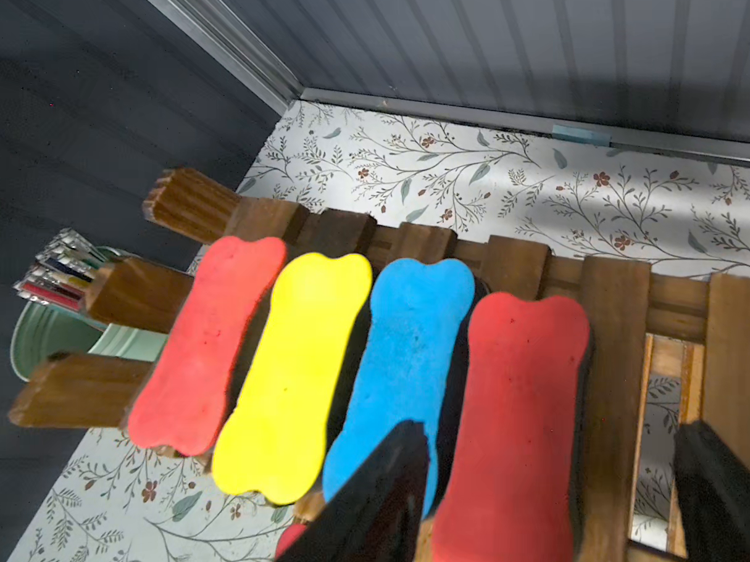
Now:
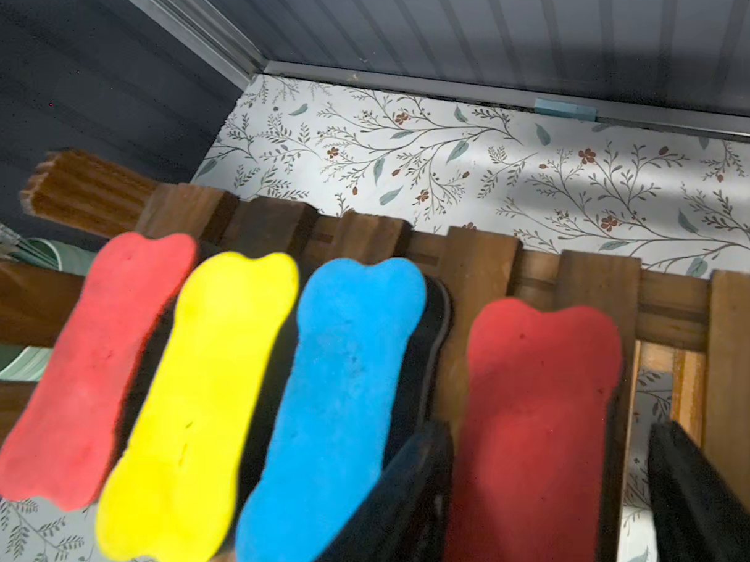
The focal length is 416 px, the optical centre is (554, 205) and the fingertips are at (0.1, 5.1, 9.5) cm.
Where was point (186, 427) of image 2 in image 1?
[283, 390]
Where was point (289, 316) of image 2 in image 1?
[364, 303]
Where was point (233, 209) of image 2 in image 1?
[304, 220]
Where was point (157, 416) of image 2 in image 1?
[259, 382]
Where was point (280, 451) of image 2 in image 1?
[357, 409]
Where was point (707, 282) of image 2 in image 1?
[706, 283]
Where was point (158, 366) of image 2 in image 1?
[259, 342]
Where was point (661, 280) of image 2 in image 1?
[668, 281]
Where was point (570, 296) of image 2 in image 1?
[592, 294]
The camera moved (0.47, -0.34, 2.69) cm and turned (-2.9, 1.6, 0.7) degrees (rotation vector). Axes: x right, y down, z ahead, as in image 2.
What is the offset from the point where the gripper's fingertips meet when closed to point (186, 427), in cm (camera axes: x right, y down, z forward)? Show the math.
Same point in image 1: (283, 390)
Lens distortion: small
Without the rotation = (283, 390) rotated by (2.9, -1.6, -0.7) degrees = (274, 372)
Shift in x = 274 − 186 = 88 px
Pixels from centre = 274 − 554 = -280 px
Depth = (focal length × move right − pixels from centre × move ahead) / shift = (416 × 0.47 − (-280) × 2.69) / 88 = (195.52 − (-753.2)) / 88 = 948.72 / 88 = 10.8 cm
Right of the camera ≈ -9.6 cm
Down from the camera ≈ 5.4 cm
From the fingertips = (right, down, depth) − fingertips = (-9.6, 5.4, 10.8) − (0.1, 5.1, 9.5) = (-9.7, 0.3, 1.3) cm
Would the fingertips close on that exact spot? no
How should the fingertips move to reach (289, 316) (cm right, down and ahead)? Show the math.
Same point in image 1: (364, 303)
Lens distortion: small
Without the rotation = (364, 303) rotated by (2.9, -1.6, -0.7) degrees = (353, 285)
Shift in x = 353 − 289 = 64 px
Pixels from centre = 353 − 554 = -201 px
Depth = (focal length × move right − pixels from centre × move ahead) / shift = (416 × 0.47 − (-201) × 2.69) / 64 = (195.52 − (-540.69)) / 64 = 736.21 / 64 = 11.5 cm
Right of the camera ≈ -7.3 cm
Down from the camera ≈ 2.9 cm
From the fingertips = (right, down, depth) − fingertips = (-7.3, 2.9, 11.5) − (0.1, 5.1, 9.5) = (-7.4, -2.2, 2.0) cm
Would the fingertips close on that exact spot? no
